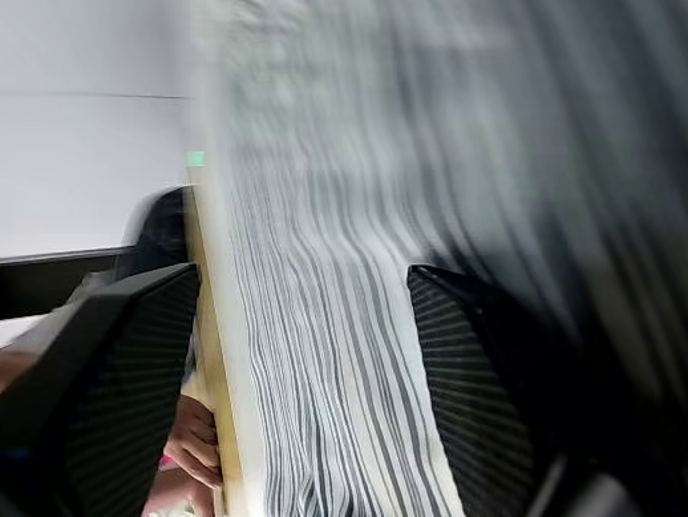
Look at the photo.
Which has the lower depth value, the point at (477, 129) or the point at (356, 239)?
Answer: The point at (477, 129)
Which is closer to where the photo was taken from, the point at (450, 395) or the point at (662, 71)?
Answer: The point at (662, 71)
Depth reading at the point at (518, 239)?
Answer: ~8.2 cm
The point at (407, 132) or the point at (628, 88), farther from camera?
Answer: The point at (407, 132)
